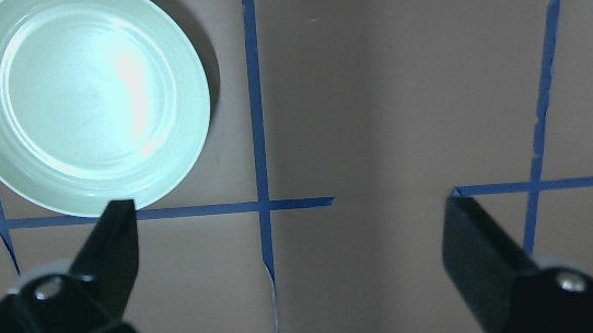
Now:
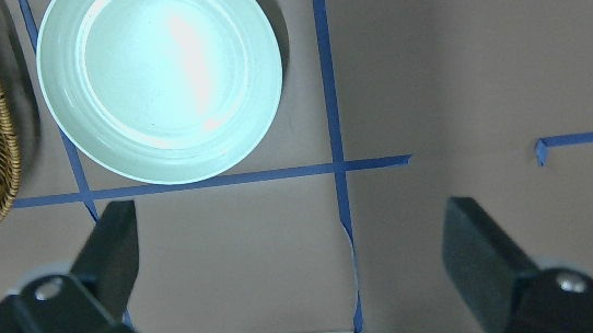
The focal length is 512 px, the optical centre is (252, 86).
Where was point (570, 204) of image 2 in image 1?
hidden
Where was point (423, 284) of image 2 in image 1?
[342, 327]
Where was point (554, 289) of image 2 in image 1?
on the gripper
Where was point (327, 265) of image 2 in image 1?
[248, 305]
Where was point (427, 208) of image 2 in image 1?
[348, 251]
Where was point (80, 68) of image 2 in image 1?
[3, 91]
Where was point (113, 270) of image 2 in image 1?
on the gripper
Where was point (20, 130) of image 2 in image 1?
out of view
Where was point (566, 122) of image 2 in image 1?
[480, 173]
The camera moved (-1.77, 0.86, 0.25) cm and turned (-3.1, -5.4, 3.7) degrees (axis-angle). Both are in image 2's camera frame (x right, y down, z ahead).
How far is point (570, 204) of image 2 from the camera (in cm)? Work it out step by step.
Match in image 1: hidden, so can't triangulate
Depth by eye ≈ 45.0 cm
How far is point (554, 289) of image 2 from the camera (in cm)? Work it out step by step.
Match in image 1: it moves with the camera, so can't triangulate
Depth by eye ≈ 9.7 cm
